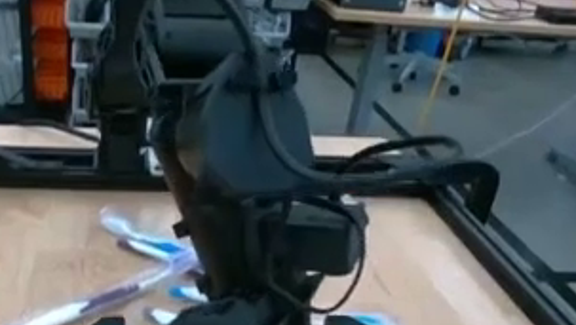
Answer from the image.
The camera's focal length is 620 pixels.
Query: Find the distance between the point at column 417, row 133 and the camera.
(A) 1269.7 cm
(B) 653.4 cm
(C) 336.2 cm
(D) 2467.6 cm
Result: C
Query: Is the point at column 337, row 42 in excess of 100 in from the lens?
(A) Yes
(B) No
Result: A
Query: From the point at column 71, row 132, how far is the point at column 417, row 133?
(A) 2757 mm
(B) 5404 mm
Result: A
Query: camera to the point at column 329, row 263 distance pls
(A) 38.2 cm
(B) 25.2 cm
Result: A
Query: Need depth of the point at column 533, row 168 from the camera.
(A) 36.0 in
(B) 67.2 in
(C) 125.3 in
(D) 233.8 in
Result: C
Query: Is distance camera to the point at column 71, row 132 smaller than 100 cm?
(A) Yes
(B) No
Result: A
